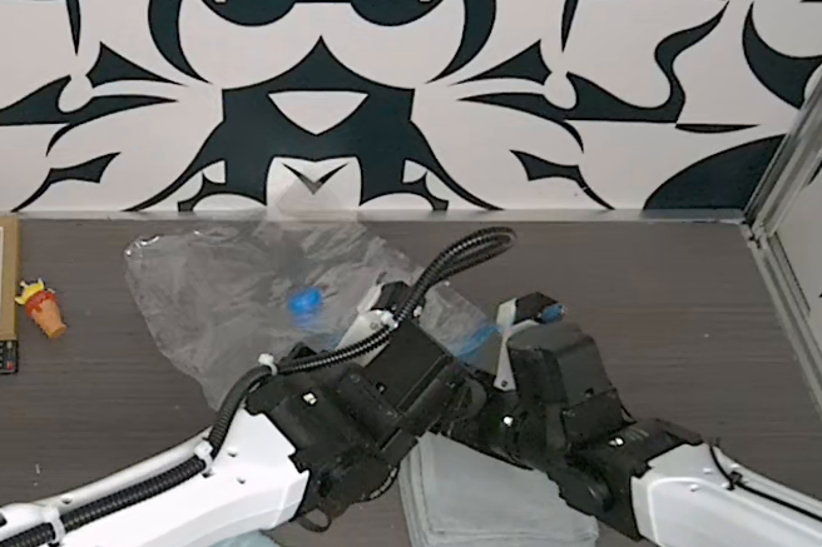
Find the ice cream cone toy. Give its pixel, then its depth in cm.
(35, 296), 110.2 cm
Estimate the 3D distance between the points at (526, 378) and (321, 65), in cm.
53.0
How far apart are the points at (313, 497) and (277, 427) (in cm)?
5.0
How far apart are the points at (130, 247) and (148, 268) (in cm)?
3.9
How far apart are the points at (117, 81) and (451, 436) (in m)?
0.593
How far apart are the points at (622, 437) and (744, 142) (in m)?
0.683
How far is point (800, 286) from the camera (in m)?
1.219
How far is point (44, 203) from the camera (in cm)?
124.9
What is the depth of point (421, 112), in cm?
114.9
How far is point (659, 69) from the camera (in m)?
1.110
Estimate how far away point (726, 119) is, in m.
1.166
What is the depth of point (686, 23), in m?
1.062
